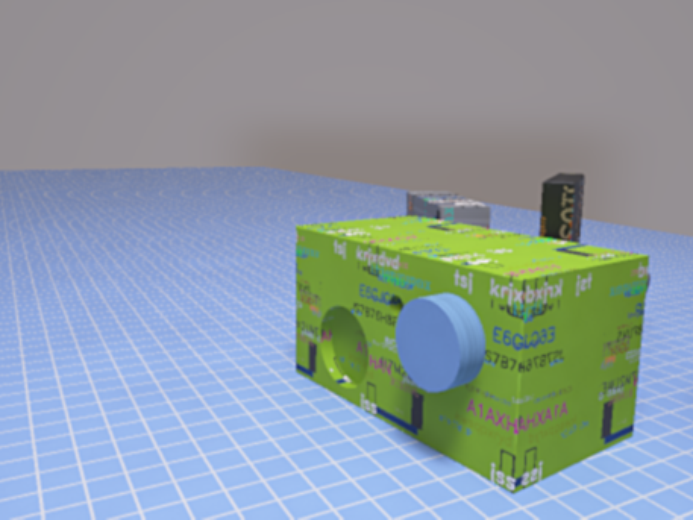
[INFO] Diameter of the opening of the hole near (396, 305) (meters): 0.008
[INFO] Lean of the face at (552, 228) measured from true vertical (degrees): 0
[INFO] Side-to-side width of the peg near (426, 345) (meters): 0.031
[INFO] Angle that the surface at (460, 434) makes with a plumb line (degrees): 0
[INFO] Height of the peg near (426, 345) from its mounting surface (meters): 0.011
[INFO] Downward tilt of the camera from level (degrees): 11
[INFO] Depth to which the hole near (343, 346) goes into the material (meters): 0.006
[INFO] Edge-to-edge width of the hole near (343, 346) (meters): 0.035
